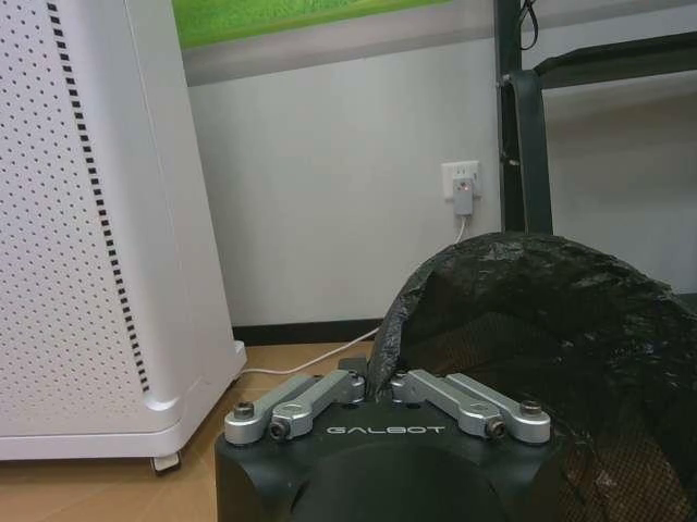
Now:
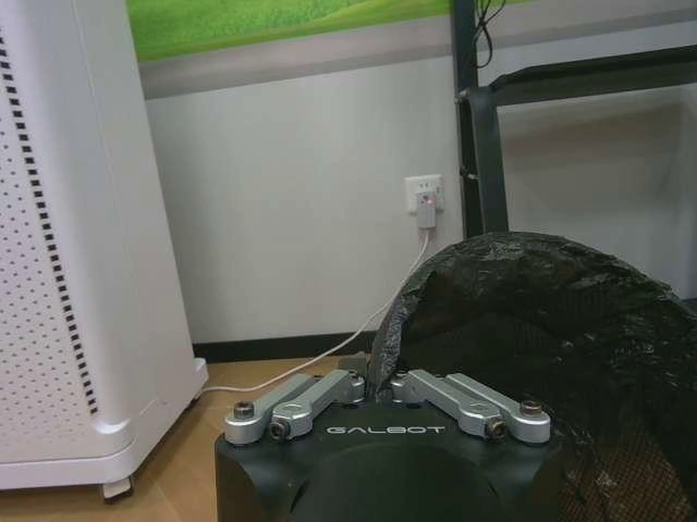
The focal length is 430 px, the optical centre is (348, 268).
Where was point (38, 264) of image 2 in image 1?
[95, 249]
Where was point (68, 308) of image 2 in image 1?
[122, 291]
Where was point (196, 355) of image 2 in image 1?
[235, 338]
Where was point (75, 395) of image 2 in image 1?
[129, 373]
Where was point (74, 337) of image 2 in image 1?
[128, 319]
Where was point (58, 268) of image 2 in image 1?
[113, 253]
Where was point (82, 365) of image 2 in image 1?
[135, 346]
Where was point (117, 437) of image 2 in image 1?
[166, 414]
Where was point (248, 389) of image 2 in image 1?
[284, 372]
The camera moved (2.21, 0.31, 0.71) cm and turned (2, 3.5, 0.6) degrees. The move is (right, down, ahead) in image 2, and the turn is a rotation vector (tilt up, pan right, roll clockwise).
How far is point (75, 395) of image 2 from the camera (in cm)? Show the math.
Match in image 1: (129, 373)
Lens distortion: small
With the camera's turn undone = (129, 373) rotated by (-2, -3.5, -0.6) degrees = (94, 395)
Disparity in x = 94 - 75 = 19 px
Pixels from centre = 94 - 348 = -254 px
Depth = (focal length · move right - pixels from centre · move ahead) / disparity = (430 · 2.21 - (-254) · 0.71) / 19 = (950.3 - (-180.34)) / 19 = 1130.64 / 19 = 59.5 cm
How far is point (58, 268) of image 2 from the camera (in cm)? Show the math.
Match in image 1: (113, 253)
Lens distortion: small
With the camera's turn undone = (113, 253) rotated by (-2, -3.5, -0.6) degrees = (78, 270)
Disparity in x = 78 - 58 = 20 px
Pixels from centre = 78 - 348 = -270 px
Depth = (focal length · move right - pixels from centre · move ahead) / disparity = (430 · 2.21 - (-270) · 0.71) / 20 = (950.3 - (-191.7)) / 20 = 1142 / 20 = 57.1 cm
